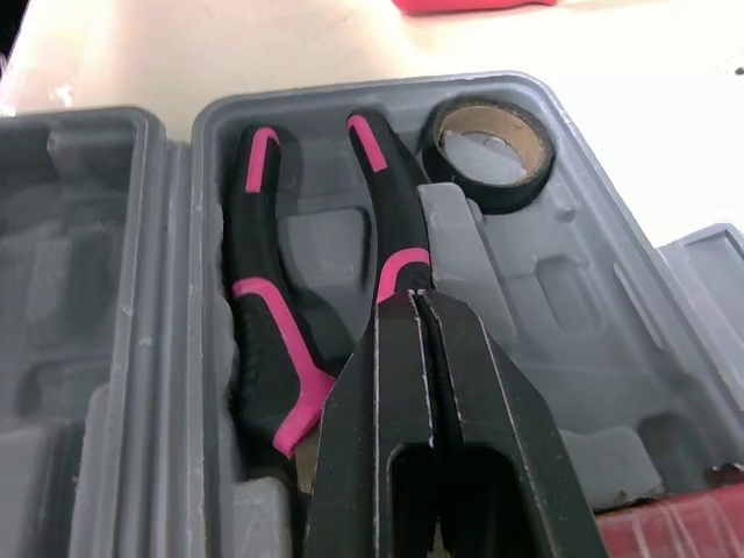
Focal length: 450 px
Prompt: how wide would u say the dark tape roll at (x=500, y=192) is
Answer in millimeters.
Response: 40 millimeters

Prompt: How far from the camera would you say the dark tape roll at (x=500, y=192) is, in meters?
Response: 0.128 meters

